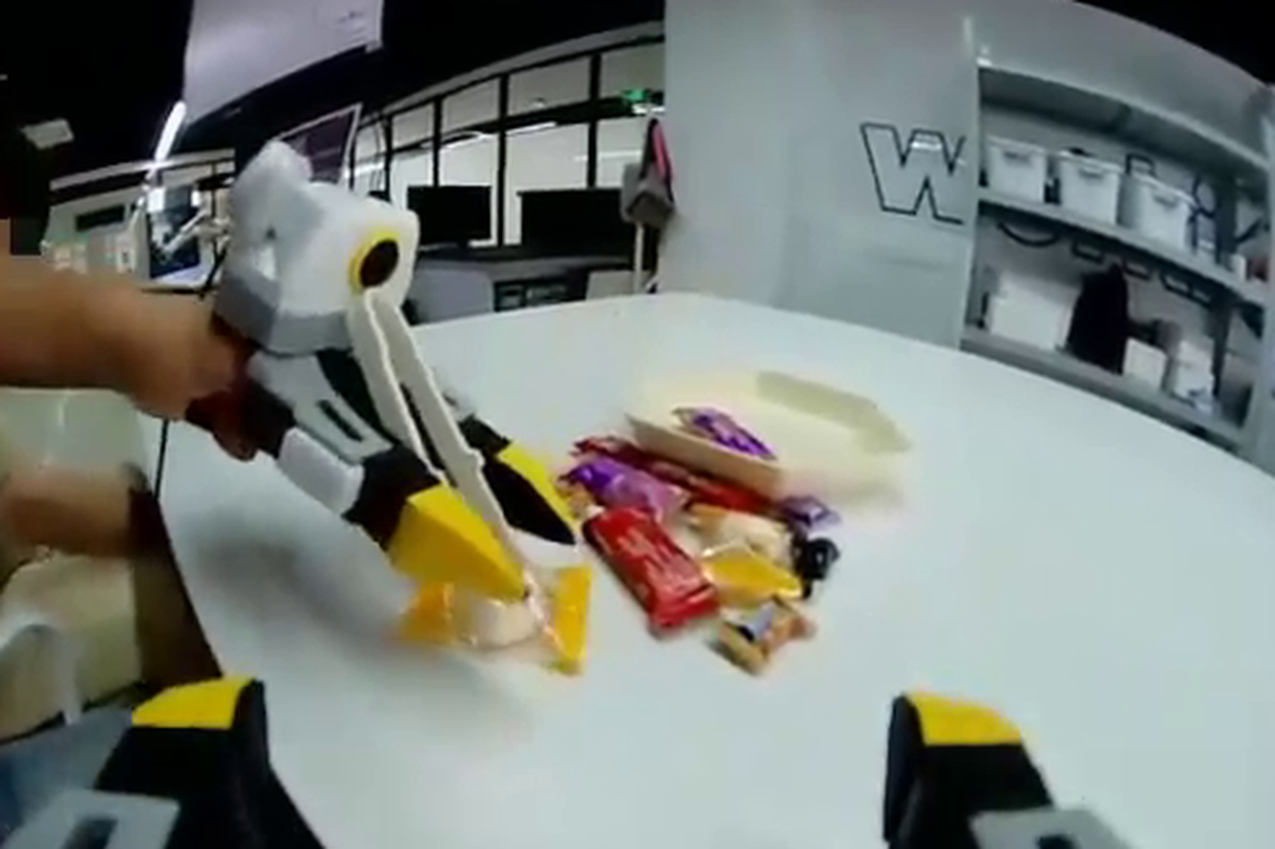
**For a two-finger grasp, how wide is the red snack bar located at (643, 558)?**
roughly 3.0 centimetres

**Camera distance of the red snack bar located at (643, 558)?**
The depth is 23.6 centimetres.

